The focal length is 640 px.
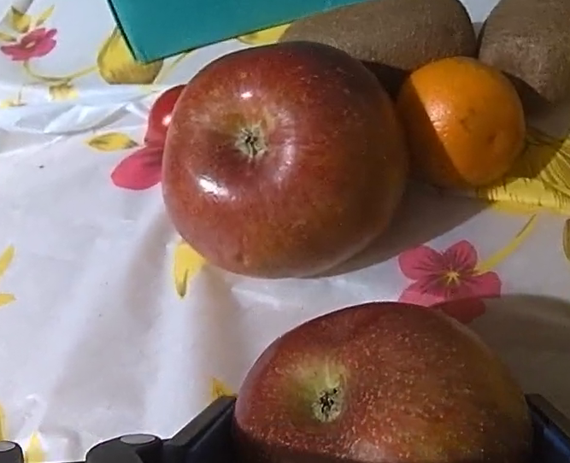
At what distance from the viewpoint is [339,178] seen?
15.6cm

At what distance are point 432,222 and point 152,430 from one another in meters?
0.105

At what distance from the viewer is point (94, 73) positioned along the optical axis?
0.276 m

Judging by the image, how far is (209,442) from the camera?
116mm

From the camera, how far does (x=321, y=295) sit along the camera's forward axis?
0.189 meters

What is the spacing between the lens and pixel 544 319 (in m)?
0.172

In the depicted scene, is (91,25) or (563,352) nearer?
(563,352)

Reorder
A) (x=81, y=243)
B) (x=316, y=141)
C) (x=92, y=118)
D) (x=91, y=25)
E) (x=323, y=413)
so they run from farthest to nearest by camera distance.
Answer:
(x=91, y=25)
(x=92, y=118)
(x=81, y=243)
(x=316, y=141)
(x=323, y=413)

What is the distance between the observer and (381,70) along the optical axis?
0.200 m

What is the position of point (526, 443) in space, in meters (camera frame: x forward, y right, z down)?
(0.110, 0.045, 0.040)

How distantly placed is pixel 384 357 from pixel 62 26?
267 mm

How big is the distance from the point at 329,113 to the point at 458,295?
67mm

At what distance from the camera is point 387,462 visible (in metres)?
0.104

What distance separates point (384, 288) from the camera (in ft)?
0.610

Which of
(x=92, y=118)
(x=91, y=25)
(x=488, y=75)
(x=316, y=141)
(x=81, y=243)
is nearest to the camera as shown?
(x=316, y=141)

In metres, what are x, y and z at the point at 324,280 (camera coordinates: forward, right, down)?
(0.191, 0.012, 0.015)

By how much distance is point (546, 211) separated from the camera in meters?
0.192

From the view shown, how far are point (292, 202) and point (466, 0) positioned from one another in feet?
0.529

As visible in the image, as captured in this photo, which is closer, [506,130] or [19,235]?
[506,130]

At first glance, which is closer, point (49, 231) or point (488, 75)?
point (488, 75)

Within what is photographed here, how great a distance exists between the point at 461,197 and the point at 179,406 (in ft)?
0.354

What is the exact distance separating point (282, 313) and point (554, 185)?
0.096 m

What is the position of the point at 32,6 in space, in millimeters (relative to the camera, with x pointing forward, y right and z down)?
(326, -145, -126)
